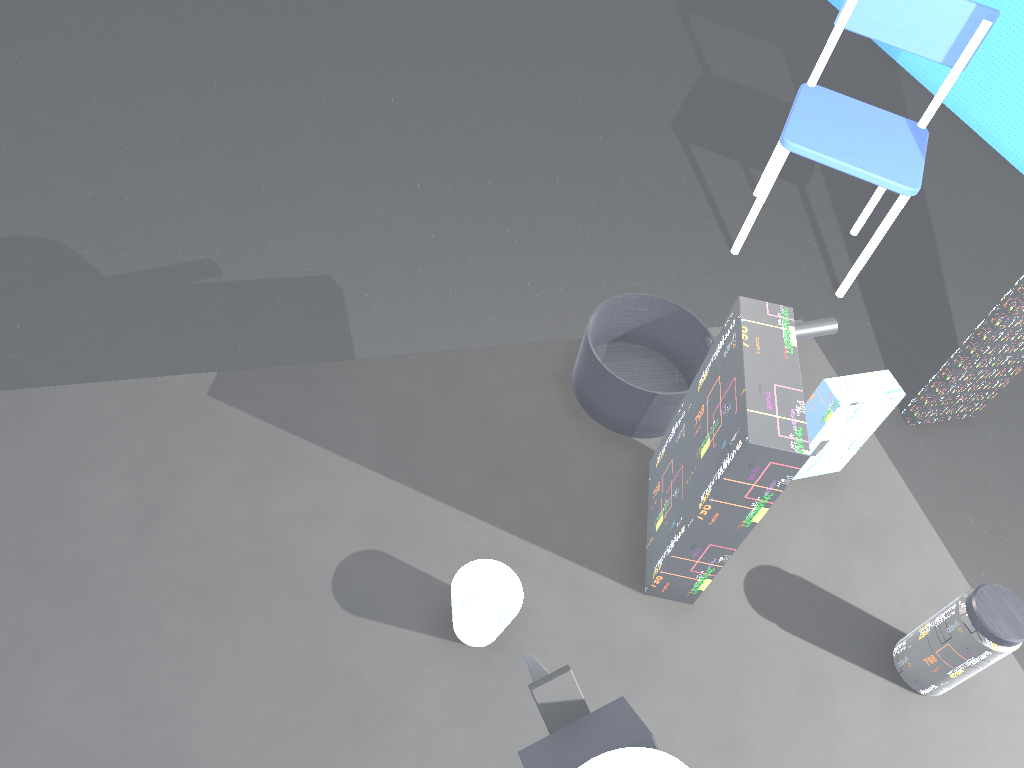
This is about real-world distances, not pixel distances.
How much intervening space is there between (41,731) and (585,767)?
2.079 ft

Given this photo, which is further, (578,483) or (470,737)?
(578,483)

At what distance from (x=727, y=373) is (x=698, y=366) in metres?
0.306

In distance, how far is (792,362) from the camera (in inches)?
30.07

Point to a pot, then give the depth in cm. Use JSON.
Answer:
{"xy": [646, 359], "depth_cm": 114.4}

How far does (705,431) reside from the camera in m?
0.824

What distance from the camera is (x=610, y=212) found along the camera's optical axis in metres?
2.894

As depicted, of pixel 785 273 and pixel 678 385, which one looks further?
pixel 785 273

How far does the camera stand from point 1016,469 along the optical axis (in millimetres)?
2450

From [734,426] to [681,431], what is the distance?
178mm

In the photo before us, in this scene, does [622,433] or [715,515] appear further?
[622,433]

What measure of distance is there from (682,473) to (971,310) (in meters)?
2.496

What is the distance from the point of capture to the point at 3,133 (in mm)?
2619

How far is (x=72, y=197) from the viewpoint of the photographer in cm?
249.3

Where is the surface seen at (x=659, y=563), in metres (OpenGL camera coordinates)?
(0.158, -0.192, -0.888)

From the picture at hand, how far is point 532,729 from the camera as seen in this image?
80.8cm

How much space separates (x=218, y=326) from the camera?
2277mm

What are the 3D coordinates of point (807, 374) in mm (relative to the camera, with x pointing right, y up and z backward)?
(423, 14, -1186)
